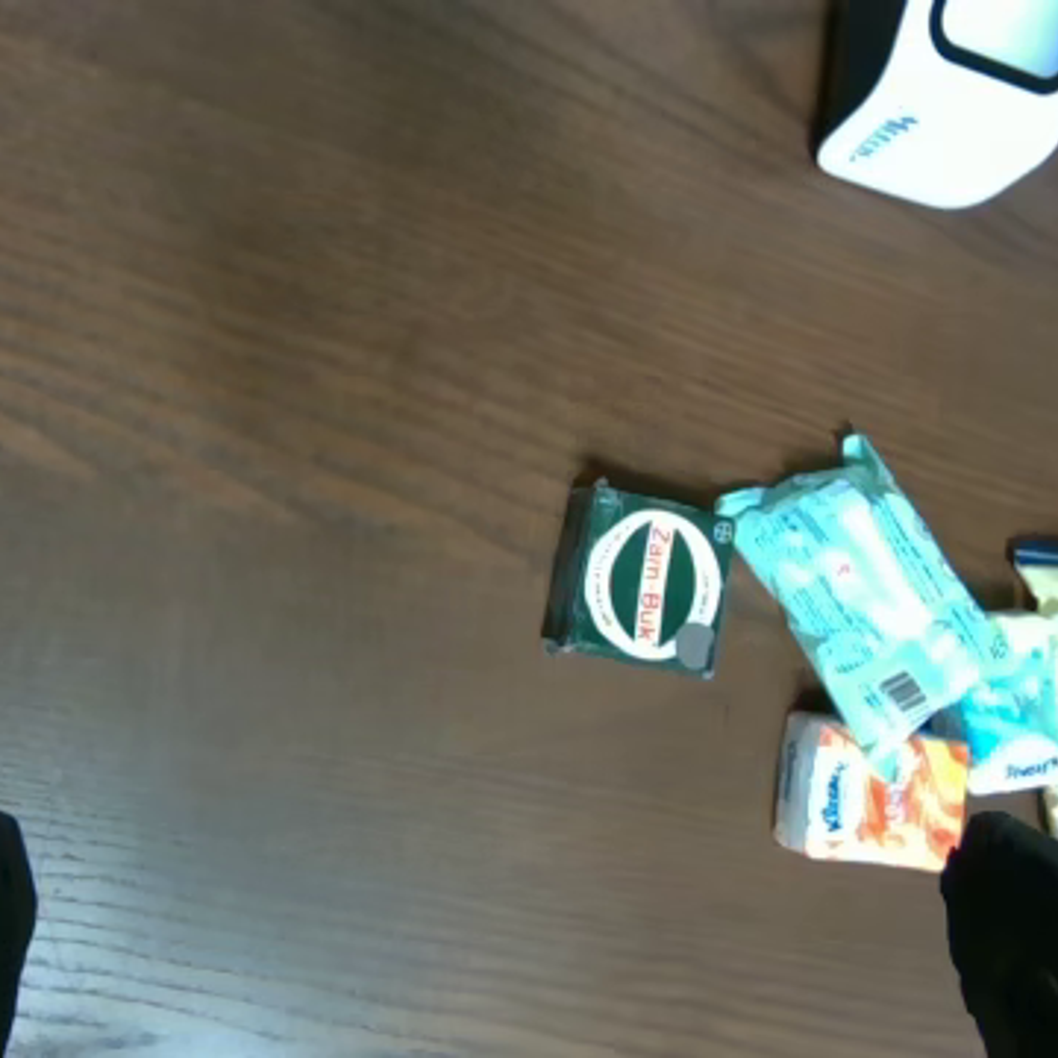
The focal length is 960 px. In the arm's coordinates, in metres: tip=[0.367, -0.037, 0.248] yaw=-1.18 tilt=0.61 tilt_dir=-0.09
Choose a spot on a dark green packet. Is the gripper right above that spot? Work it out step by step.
Dark green packet: pixel (645, 548)
Where the gripper would land: (253, 680)
Error right in the picture ≈ 0.139 m
Error up in the picture ≈ 0.050 m
Picture right, in the arm's axes = (cos(yaw), sin(yaw)) = (cos(-1.18), sin(-1.18)) = (0.381, -0.925)
Picture up, in the arm's axes = (-sin(yaw), cos(yaw)) = (0.925, 0.381)
Move = error right × picture right + error up × picture up = 0.139 × (0.381, -0.925) + 0.050 × (0.925, 0.381) = (0.099, -0.110) m
Target = tip + move = (0.367, -0.037) + (0.099, -0.110) = (0.466, -0.147) m
Length of the move = √(0.099² + (-0.110)²) = 0.148 m
Lined up (within 0.02 m)? 0.148 ≥ 0.02, so no
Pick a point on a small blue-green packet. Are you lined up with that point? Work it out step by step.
Small blue-green packet: pixel (900, 642)
Where the gripper would land: (253, 680)
Error right in the picture ≈ 0.243 m
Error up in the picture ≈ 0.016 m
Picture right, in the arm's axes = (cos(yaw), sin(yaw)) = (cos(-1.18), sin(-1.18)) = (0.381, -0.925)
Picture up, in the arm's axes = (-sin(yaw), cos(yaw)) = (0.925, 0.381)
Move = error right × picture right + error up × picture up = 0.243 × (0.381, -0.925) + 0.016 × (0.925, 0.381) = (0.107, -0.219) m
Target = tip + move = (0.367, -0.037) + (0.107, -0.219) = (0.474, -0.256) m
Length of the move = √(0.107² + (-0.219)²) = 0.244 m
Lined up (within 0.02 m)? 0.244 ≥ 0.02, so no
